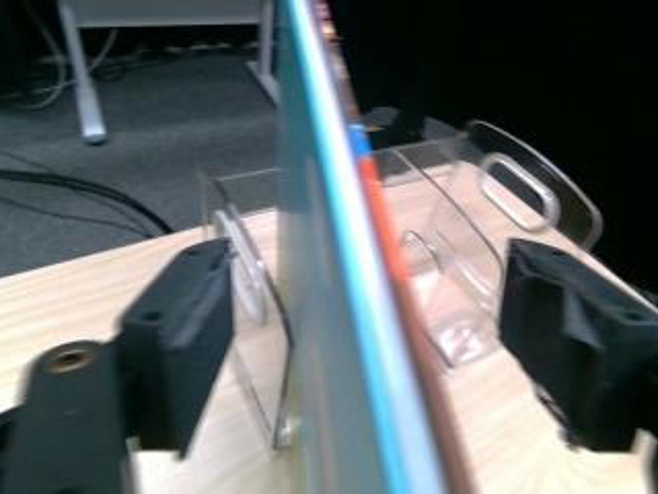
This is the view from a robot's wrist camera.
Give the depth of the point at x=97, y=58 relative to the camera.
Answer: 1957 mm
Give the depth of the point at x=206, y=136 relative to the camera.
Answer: 1766 mm
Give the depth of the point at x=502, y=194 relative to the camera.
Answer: 386 mm
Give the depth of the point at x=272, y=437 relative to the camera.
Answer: 308 mm
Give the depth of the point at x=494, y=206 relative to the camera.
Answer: 397 mm
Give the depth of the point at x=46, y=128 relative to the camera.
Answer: 1646 mm
